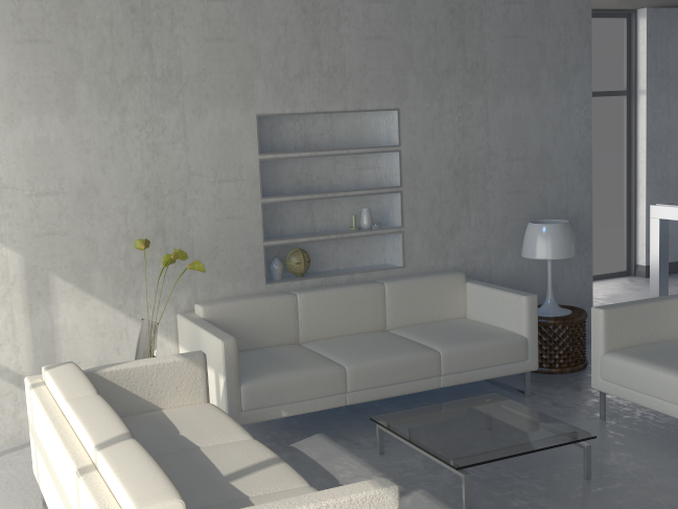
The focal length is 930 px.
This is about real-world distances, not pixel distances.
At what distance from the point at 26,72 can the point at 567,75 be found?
347 centimetres

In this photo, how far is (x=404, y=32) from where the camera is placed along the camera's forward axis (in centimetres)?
564

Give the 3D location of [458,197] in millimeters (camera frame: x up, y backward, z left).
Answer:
(367, -5936, -760)

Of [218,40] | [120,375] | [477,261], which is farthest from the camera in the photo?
[477,261]

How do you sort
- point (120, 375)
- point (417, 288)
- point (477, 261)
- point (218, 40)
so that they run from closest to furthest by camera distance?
point (120, 375)
point (218, 40)
point (417, 288)
point (477, 261)

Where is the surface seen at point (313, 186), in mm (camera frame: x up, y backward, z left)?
(420, -5729, 156)

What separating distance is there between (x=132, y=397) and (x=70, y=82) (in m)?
1.77

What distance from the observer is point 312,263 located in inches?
228

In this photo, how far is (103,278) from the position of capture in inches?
197

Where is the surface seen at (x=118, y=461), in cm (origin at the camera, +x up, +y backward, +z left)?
(-61, -272, 65)

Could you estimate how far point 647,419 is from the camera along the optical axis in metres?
4.86

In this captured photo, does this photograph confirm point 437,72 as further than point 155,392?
Yes

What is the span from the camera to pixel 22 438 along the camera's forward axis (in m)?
4.92

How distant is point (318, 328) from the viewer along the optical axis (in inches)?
210

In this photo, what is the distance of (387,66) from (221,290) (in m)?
1.68

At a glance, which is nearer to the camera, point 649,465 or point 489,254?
point 649,465

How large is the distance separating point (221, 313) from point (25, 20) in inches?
72.1

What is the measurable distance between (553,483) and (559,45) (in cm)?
319

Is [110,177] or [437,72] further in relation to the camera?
[437,72]

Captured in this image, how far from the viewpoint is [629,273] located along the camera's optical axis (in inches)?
355

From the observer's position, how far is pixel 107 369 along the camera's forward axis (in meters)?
4.04

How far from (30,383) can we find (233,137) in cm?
196

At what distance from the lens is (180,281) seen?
5.20 meters
